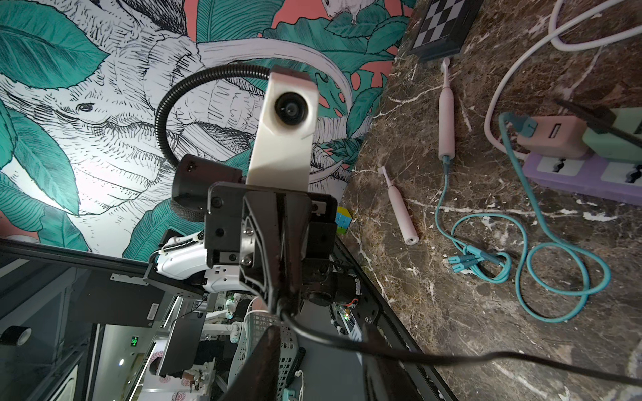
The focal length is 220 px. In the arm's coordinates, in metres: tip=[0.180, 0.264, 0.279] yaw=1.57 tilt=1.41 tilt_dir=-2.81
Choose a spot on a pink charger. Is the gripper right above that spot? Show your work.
Pink charger: pixel (552, 136)
Where the gripper would land: (610, 383)
Gap right in the image ≈ 0.092 m, after correcting for the viewing angle (in raw pixels, the point is left of the landing spot)
Gap up in the image ≈ 0.154 m
Image right, in the arm's axes = (cos(yaw), sin(yaw)) = (cos(1.57), sin(1.57)) = (0.001, 1.000)
Image up, in the arm's axes = (-sin(yaw), cos(yaw)) = (-1.000, 0.001)
Move = gap right × image right + gap up × image up = 0.092 × (0.001, 1.000) + 0.154 × (-1.000, 0.001) = (-0.154, 0.092) m
Target = tip + move = (0.180, 0.264) + (-0.154, 0.092) = (0.026, 0.356) m
Length of the move = √((-0.154)² + 0.092²) = 0.179 m
Lined up (within 0.02 m)? 0.179 ≥ 0.02, so no
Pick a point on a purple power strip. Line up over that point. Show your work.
Purple power strip: pixel (584, 177)
Where the gripper would land: (610, 383)
Gap right in the image ≈ 0.084 m, after correcting for the viewing angle (in raw pixels, the point is left of the landing spot)
Gap up in the image ≈ 0.134 m
Image right, in the arm's axes = (cos(yaw), sin(yaw)) = (cos(1.57), sin(1.57)) = (0.001, 1.000)
Image up, in the arm's axes = (-sin(yaw), cos(yaw)) = (-1.000, 0.001)
Move = gap right × image right + gap up × image up = 0.084 × (0.001, 1.000) + 0.134 × (-1.000, 0.001) = (-0.134, 0.084) m
Target = tip + move = (0.180, 0.264) + (-0.134, 0.084) = (0.046, 0.348) m
Length of the move = √((-0.134)² + 0.084²) = 0.158 m
Lined up before moving (within 0.02 m)? 0.158 ≥ 0.02, so no
